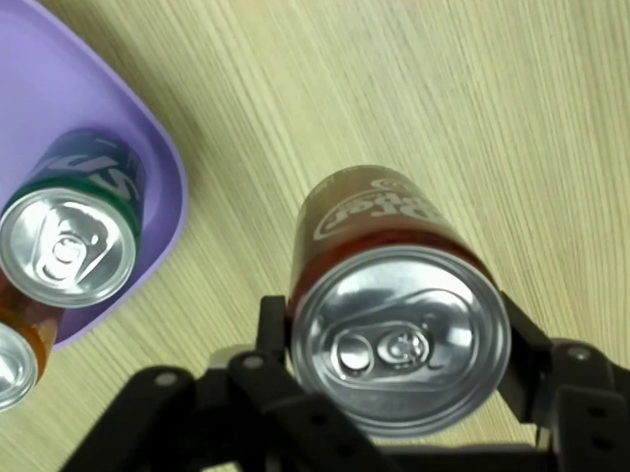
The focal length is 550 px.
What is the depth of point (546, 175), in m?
0.37
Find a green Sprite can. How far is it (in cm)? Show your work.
Pixel: (70, 223)
Edge pixels: (12, 196), (138, 242)
Size in pixels = sqrt((138 - 12)^2 + (242 - 196)^2) = 134 px
True size: about 5.2 cm
Depth = focal length * true size / size in pixels = 550 * 5.2 / 134 = 21.3 cm
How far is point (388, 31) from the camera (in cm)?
31.2
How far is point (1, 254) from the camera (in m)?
0.22
